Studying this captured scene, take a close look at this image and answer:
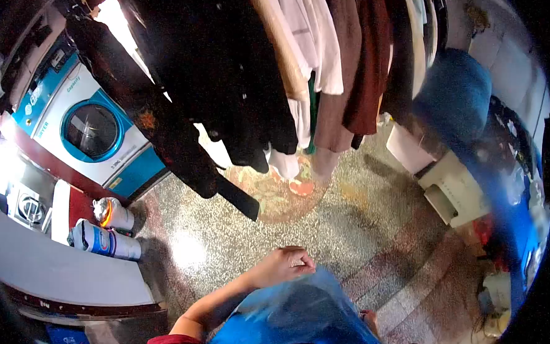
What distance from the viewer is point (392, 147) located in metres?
1.530

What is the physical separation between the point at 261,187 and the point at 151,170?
51.80 inches

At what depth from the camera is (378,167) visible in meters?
1.566

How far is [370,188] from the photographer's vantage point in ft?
4.872

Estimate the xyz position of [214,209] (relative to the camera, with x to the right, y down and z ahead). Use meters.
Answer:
(-0.548, 0.341, 1.664)

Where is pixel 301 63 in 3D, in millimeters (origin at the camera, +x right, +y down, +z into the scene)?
(54, -213, 331)

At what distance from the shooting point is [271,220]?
4.966 feet

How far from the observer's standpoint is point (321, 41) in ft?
1.132

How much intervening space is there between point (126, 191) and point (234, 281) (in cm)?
198.6

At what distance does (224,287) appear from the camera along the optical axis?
316mm

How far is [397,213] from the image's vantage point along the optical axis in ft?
4.426

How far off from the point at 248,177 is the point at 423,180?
1.632 metres

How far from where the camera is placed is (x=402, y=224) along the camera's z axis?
4.247ft

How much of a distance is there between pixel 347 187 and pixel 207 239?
126.3 cm

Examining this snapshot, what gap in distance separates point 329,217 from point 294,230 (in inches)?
11.78

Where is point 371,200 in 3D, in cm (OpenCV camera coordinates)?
(80.3, 24.1, 143.7)

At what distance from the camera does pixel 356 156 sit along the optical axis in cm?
164.9

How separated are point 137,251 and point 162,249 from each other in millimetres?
324
